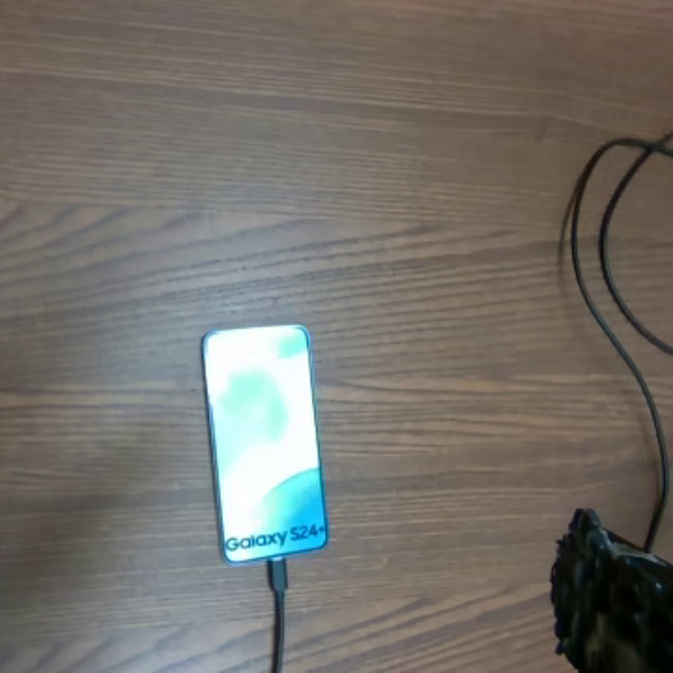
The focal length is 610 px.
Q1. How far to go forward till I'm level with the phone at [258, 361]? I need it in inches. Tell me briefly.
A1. Close to 11.9 inches.

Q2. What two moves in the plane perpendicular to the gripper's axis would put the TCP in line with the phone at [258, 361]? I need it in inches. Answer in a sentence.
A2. Go 0.5 inches to the left and 5.1 inches down.

